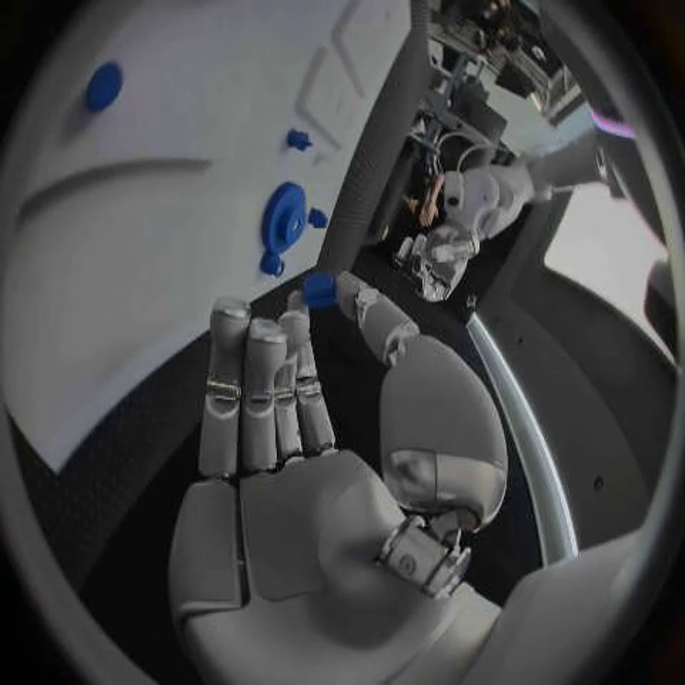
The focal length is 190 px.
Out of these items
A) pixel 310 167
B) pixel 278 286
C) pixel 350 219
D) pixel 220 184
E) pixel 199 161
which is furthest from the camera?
pixel 350 219

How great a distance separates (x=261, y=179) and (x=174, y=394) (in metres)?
0.175

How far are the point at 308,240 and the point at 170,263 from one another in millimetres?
214

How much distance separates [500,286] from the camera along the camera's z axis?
260.8 centimetres

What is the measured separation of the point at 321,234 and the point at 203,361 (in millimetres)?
244

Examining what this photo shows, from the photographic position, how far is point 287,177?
15.7cm

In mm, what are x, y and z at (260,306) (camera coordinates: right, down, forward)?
(-100, -38, 240)

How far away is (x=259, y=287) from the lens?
0.211 m

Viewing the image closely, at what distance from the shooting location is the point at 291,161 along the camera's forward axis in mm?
149

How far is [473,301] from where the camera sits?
10.716ft

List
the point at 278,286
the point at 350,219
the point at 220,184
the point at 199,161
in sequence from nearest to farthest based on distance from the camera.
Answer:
the point at 199,161
the point at 220,184
the point at 278,286
the point at 350,219

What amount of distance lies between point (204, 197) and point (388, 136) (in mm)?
462

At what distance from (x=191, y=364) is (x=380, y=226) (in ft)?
5.106

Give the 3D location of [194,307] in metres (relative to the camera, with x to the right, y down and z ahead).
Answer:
(-0.114, -0.022, 0.129)

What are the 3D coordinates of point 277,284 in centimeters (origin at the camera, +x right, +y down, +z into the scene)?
(-8.0, -6.2, 25.0)

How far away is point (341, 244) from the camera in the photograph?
476 mm

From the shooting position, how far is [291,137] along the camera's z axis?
0.124 meters

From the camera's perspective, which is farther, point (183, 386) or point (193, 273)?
point (183, 386)

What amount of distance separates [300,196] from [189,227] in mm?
113

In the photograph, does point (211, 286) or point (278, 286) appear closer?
point (211, 286)

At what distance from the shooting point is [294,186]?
15.9 cm

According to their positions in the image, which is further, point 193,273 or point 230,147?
point 193,273

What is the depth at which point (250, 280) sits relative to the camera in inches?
7.41
